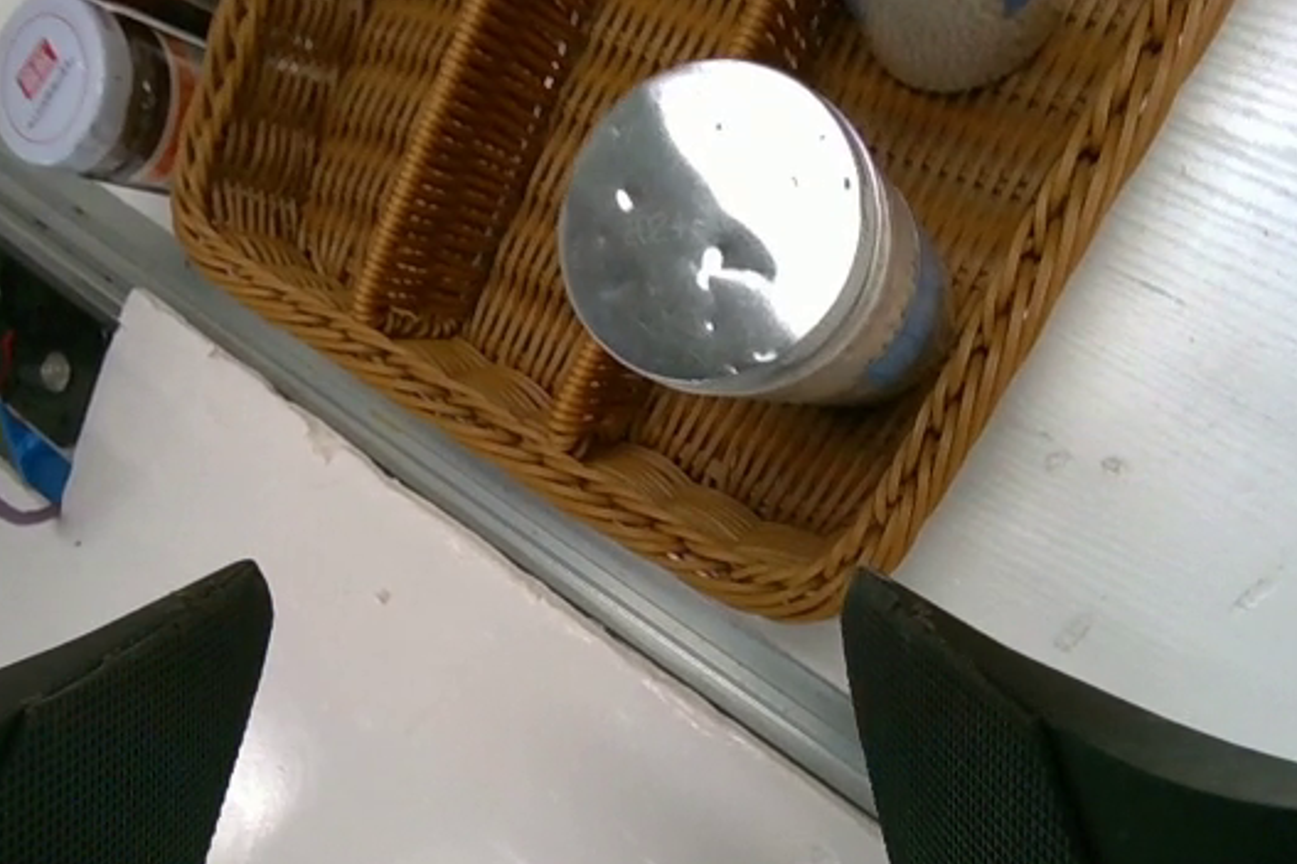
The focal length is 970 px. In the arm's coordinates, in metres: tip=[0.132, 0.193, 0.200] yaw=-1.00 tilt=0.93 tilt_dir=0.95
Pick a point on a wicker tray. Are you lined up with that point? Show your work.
Wicker tray: at (427, 38)
Going straight down, the gripper lands at: (826, 506)
Error right in the picture ≈ -0.153 m
Error up in the picture ≈ 0.174 m
Picture right, in the arm's axes = (cos(yaw), sin(yaw)) = (cos(-1.00), sin(-1.00)) = (0.540, -0.841)
Picture up, in the arm's axes = (-sin(yaw), cos(yaw)) = (0.841, 0.540)
Move = error right · picture right + error up · picture up = -0.153 · (0.540, -0.841) + 0.174 · (0.841, 0.540) = (0.064, 0.223) m
Goal = tip + move = (0.132, 0.193) + (0.064, 0.223) = (0.196, 0.416) m
Distance to move = √(0.064² + 0.223²) = 0.232 m
Lined up (within 0.02 m)? 0.232 ≥ 0.02, so no
